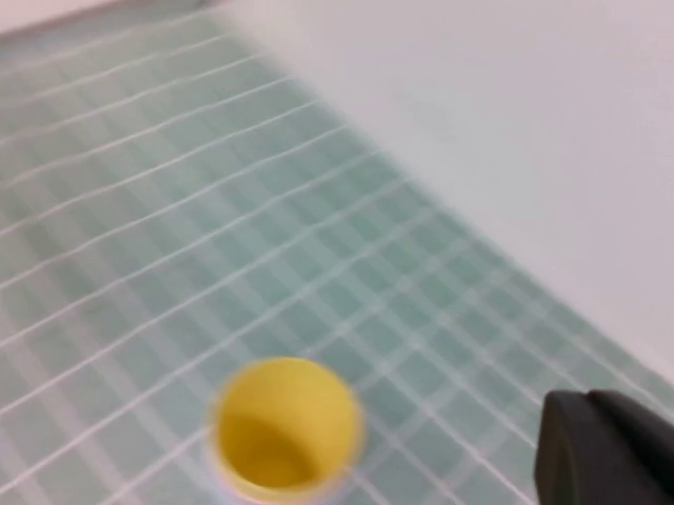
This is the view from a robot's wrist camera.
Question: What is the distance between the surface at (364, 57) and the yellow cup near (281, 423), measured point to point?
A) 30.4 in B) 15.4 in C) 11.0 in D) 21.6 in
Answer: B

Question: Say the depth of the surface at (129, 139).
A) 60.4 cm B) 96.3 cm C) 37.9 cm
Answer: A

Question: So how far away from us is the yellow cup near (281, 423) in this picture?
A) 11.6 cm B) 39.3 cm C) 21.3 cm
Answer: B

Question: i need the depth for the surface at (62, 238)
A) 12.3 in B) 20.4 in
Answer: B

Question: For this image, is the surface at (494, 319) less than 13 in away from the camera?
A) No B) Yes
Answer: A

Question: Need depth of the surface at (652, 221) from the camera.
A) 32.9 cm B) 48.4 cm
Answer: B

